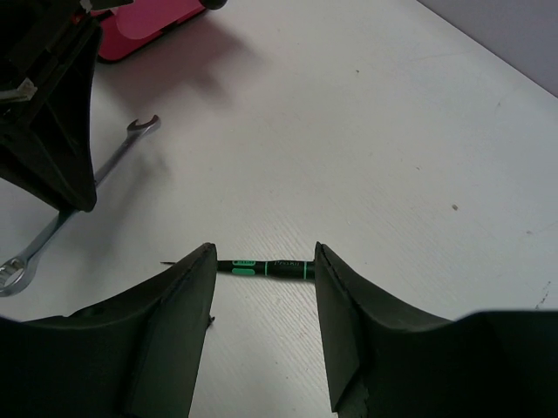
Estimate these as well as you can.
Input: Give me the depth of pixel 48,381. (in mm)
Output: Around 47 mm.
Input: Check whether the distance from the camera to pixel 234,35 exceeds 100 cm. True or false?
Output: False.
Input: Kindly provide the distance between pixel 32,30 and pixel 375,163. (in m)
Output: Around 0.306 m.
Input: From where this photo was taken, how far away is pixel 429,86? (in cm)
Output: Around 41.8 cm.
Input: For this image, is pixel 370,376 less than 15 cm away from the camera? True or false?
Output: True.
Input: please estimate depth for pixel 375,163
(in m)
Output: Around 0.370 m.
